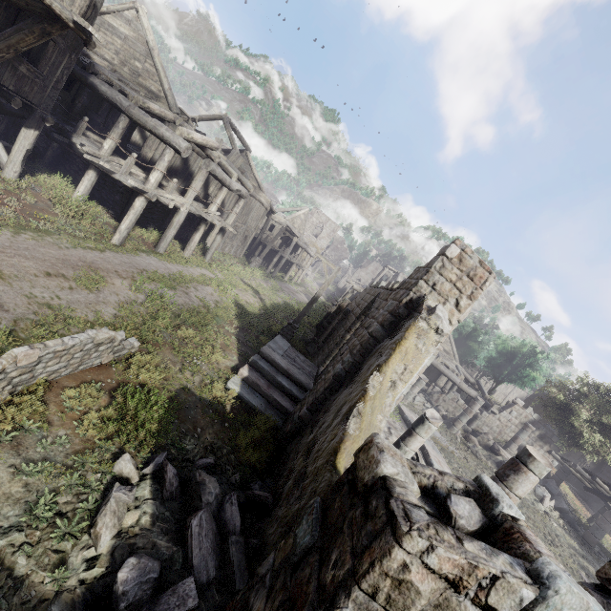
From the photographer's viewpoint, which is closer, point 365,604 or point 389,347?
point 365,604

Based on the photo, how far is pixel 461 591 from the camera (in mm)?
2025

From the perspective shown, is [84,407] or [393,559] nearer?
[393,559]

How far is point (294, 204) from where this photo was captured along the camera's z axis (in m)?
60.8

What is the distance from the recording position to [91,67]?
12227mm

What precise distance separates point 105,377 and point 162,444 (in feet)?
6.36

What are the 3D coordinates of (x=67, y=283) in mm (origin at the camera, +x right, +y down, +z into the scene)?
(-6213, -585, 7969)

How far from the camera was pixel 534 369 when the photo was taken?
97.2 ft

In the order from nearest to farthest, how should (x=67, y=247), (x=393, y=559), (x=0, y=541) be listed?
(x=393, y=559), (x=0, y=541), (x=67, y=247)

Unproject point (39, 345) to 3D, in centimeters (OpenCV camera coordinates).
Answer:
(-436, 65, 501)

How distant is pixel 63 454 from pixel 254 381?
532 centimetres

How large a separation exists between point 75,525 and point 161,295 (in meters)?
6.60

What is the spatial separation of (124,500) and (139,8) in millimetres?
19844

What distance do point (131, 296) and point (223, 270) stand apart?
10475 millimetres

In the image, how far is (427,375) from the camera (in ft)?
95.3

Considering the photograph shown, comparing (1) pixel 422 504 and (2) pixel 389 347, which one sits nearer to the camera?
(1) pixel 422 504

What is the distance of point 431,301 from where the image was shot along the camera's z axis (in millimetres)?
7125

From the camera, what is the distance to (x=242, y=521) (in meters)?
5.46

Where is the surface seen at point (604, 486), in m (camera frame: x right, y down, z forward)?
(16.41, 9.92, 16.75)

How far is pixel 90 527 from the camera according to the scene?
14.1 feet

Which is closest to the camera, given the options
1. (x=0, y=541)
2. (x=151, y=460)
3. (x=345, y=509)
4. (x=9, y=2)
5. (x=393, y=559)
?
(x=393, y=559)

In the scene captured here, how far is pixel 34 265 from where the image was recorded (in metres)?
7.68

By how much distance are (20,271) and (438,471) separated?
9.41m
